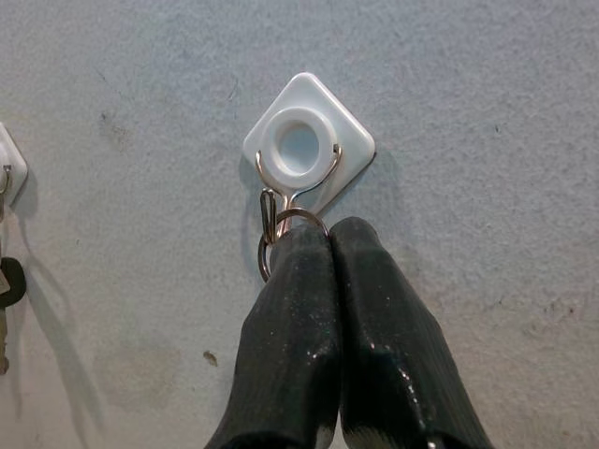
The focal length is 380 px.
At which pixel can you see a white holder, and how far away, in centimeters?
(307, 141), 14.3 centimeters

